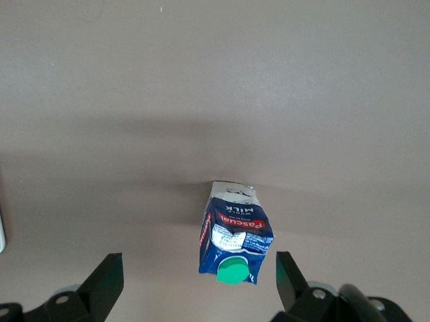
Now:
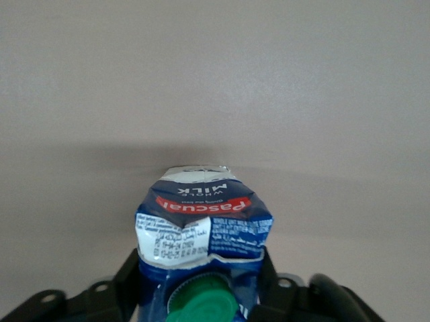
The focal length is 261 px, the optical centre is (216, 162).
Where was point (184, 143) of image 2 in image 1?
[222, 168]
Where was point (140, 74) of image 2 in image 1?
[194, 121]
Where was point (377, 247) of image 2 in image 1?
[354, 244]
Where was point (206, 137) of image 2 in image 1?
[237, 165]
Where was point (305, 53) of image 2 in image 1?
[309, 110]
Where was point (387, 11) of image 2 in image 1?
[368, 83]
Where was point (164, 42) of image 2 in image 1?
[212, 101]
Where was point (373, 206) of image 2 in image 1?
[353, 216]
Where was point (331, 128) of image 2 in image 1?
[325, 161]
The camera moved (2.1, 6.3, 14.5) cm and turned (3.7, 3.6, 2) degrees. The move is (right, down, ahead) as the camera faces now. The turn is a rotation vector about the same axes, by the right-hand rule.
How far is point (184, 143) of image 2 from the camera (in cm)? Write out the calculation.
Same point in image 1: (222, 168)
Lens distortion: small
With the camera's turn undone = (222, 168) rotated by (-3.7, -3.6, -2) degrees = (206, 185)
Parallax in y = 185 - 143 = 42 px
Pixels from centre = 185 - 162 = 23 px
Depth = (focal length × move down - pixels from centre × move ahead) / parallax = (261 × 6.3 - 23 × 14.5) / 42 = (1644.3 - 333.5) / 42 = 1310.8 / 42 = 31.2 cm
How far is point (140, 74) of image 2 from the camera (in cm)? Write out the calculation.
Same point in image 1: (194, 121)
Lens distortion: small
With the camera's turn undone = (194, 121) rotated by (-3.7, -3.6, -2) degrees = (176, 139)
Parallax in y = 139 - 74 = 65 px
Pixels from centre = 139 - 162 = -23 px
Depth = (focal length × move down - pixels from centre × move ahead) / parallax = (261 × 6.3 - (-23) × 14.5) / 65 = (1644.3 - (-333.5)) / 65 = 1977.8 / 65 = 30.4 cm
